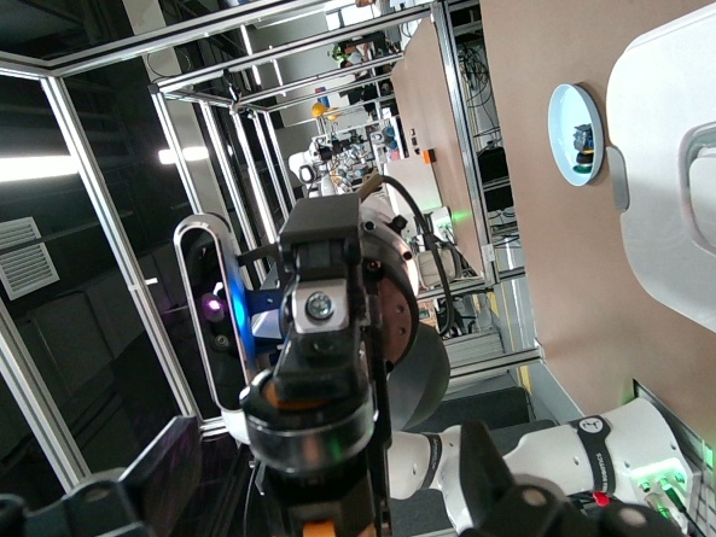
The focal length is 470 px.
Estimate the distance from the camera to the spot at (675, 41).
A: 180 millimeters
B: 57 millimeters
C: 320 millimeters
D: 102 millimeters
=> C
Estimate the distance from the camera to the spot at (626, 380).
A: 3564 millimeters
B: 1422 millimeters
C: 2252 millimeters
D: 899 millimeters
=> D
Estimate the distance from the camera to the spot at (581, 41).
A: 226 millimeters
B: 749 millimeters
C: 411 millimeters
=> B
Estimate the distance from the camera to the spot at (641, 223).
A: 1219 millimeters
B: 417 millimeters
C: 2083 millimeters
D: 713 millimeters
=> B
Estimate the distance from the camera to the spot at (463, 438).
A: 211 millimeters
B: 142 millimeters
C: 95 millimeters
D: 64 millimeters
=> B
